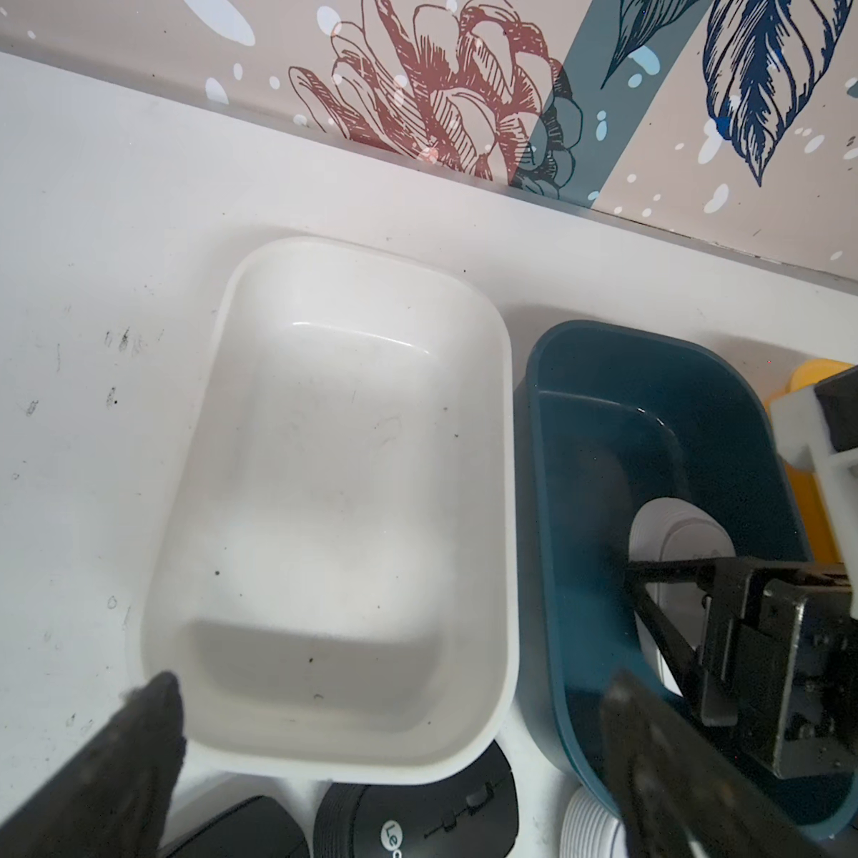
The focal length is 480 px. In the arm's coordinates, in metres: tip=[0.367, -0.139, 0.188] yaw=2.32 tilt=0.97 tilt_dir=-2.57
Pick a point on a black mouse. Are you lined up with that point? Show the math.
Black mouse: at (452, 817)
Going straight down, the gripper lands at: (305, 689)
Offset right in the image ≈ 0.066 m
Offset up in the image ≈ -0.048 m
Image right, in the arm's axes = (cos(yaw), sin(yaw)) = (cos(2.32), sin(2.32)) = (-0.681, 0.732)
Image up, in the arm's axes = (-sin(yaw), cos(yaw)) = (-0.732, -0.681)
Move = offset right × image right + offset up × image up = 0.066 × (-0.681, 0.732) + (-0.048) × (-0.732, -0.681) = (-0.010, 0.081) m
Target = tip + move = (0.367, -0.139) + (-0.010, 0.081) = (0.357, -0.058) m
Distance to move = √((-0.010)² + 0.081²) = 0.082 m
Lined up (within 0.02 m)? 0.082 ≥ 0.02, so no
